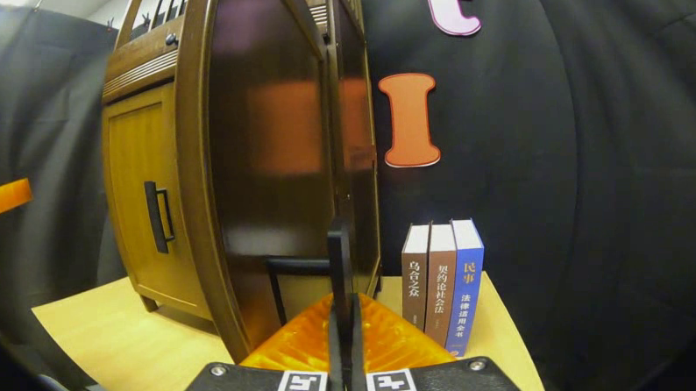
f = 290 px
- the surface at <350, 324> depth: 111 mm
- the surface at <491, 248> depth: 814 mm
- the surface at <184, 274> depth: 478 mm
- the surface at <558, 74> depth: 646 mm
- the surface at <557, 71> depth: 646 mm
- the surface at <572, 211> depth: 710 mm
